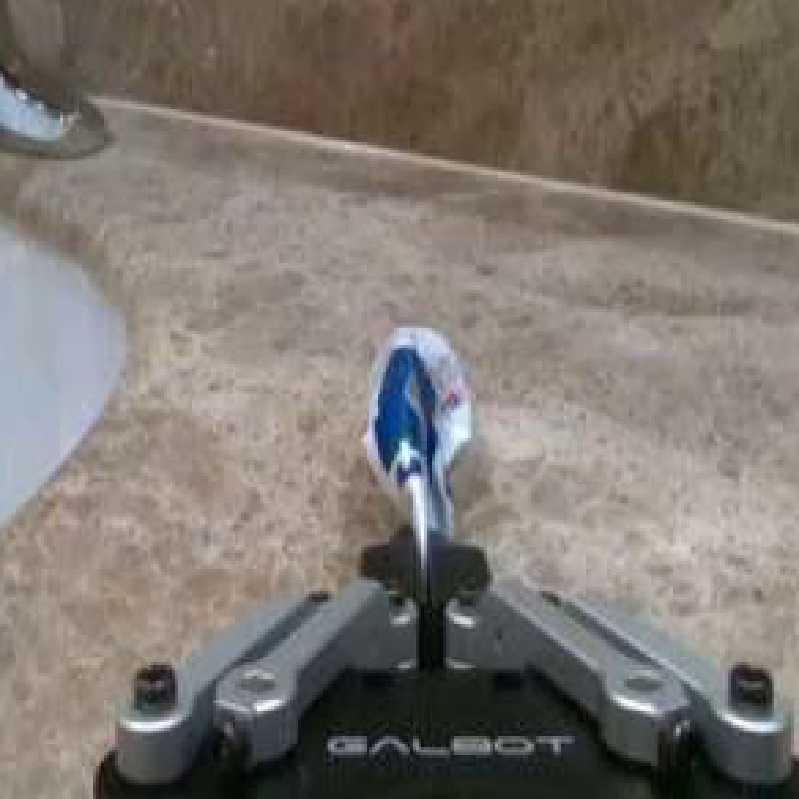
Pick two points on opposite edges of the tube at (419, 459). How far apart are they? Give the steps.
Real span ≈ 2.3 cm
Opposite edges: (368, 452), (452, 464)
Span in pixels = √((452 − 368)² + (464 − 452)²) = 85 px
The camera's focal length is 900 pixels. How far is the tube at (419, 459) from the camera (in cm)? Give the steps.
Depth = focal length × real span / span in pixels = 900 × 2.3 / 85 = 24.4 cm
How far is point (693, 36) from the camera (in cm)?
41.1
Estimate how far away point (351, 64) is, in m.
0.490
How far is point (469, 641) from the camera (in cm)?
17.0
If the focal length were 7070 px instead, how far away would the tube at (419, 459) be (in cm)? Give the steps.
Depth = focal length × real span / span in pixels = 7070 × 2.3 / 85 = 191.3 cm
